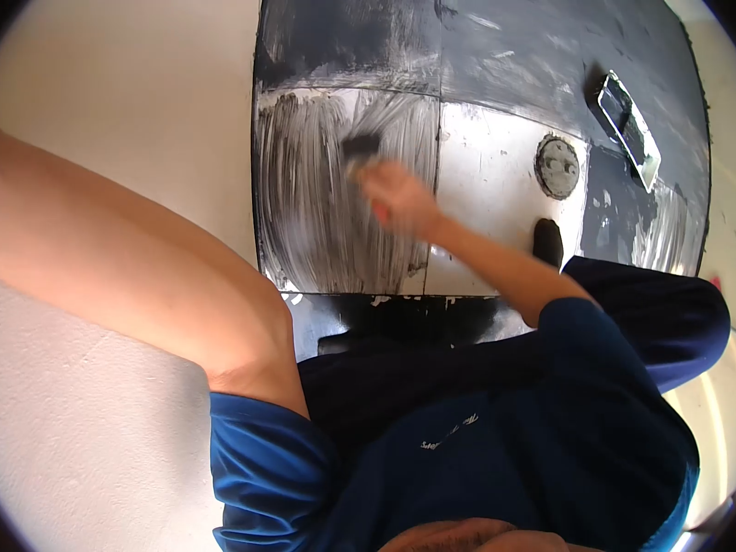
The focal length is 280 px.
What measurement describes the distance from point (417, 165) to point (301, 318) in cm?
38.4

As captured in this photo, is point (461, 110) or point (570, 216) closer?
point (461, 110)

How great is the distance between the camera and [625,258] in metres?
0.58

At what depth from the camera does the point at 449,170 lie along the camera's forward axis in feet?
1.61

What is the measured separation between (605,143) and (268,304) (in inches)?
32.75

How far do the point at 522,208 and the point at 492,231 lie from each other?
88 mm

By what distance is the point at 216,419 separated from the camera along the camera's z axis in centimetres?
15.2

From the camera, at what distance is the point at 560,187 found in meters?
0.50

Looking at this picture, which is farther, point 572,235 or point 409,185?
point 572,235

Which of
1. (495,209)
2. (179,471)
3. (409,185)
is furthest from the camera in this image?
(495,209)

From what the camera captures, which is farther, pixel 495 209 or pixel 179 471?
pixel 495 209

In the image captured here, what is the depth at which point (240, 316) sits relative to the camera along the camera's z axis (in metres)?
0.15

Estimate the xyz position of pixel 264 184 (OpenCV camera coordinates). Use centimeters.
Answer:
(-19.1, -16.9, 47.6)

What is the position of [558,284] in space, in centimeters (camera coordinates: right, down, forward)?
(22.4, 1.1, 27.6)

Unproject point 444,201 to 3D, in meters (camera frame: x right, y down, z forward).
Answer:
(0.145, -0.142, 0.511)

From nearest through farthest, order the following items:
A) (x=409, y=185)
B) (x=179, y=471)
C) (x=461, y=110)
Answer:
(x=179, y=471) < (x=409, y=185) < (x=461, y=110)

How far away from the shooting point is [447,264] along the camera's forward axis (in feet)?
1.86

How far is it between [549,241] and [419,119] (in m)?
0.39

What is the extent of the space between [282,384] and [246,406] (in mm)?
31

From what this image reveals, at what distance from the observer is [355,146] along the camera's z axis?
1.522 ft

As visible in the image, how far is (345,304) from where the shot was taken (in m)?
0.57

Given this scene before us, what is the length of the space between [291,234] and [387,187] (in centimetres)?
23.4

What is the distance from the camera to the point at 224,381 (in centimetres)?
15.8
